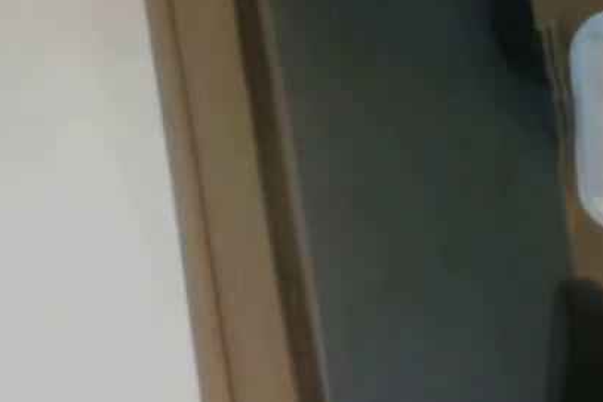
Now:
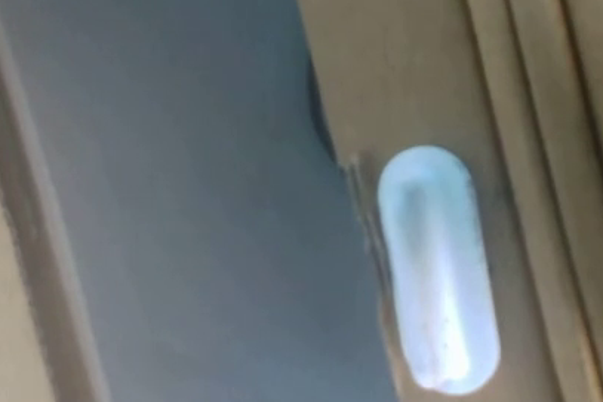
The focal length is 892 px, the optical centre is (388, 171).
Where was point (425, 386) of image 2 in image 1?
[598, 221]
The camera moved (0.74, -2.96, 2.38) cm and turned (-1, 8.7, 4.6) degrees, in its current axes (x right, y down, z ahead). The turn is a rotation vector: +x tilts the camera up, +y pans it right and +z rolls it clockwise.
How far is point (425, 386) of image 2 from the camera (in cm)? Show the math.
Same point in image 1: (598, 221)
Lens distortion: small
Without the rotation = (598, 221) rotated by (1, -8.7, -4.6) degrees = (462, 193)
Shift in y = 193 - 386 = -193 px
Pixels from centre = 193 - 171 = 22 px
Depth = (focal length · move down - pixels from centre · move ahead) / shift = (892 · (-2.96) - 22 · 2.38) / (-193) = (-2640.32 - 52.36) / (-193) = -2692.68 / (-193) = 14.0 cm
